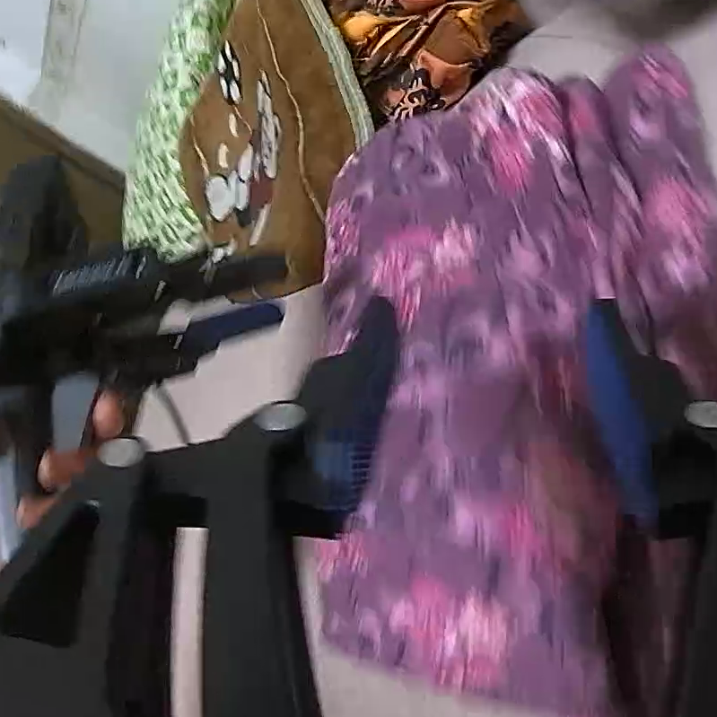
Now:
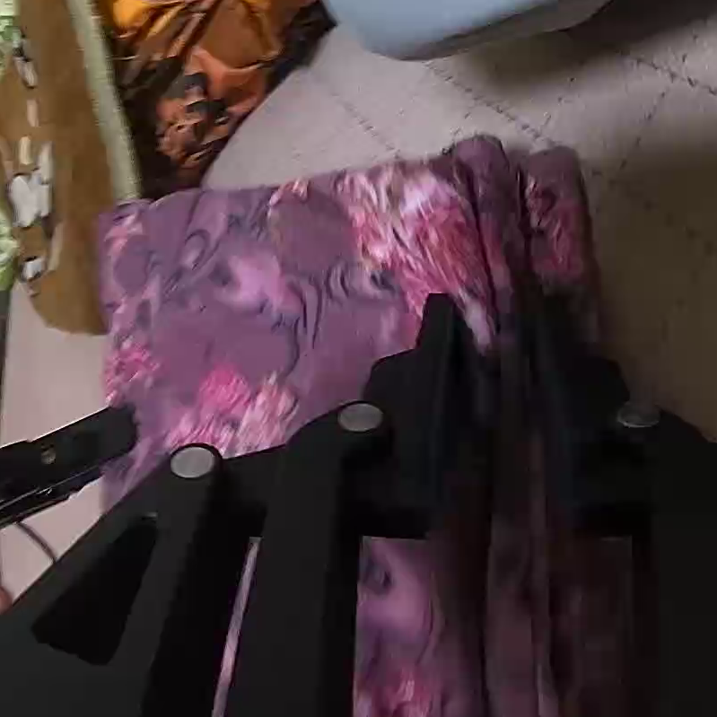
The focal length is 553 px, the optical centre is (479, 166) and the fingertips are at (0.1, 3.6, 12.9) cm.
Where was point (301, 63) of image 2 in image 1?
[495, 66]
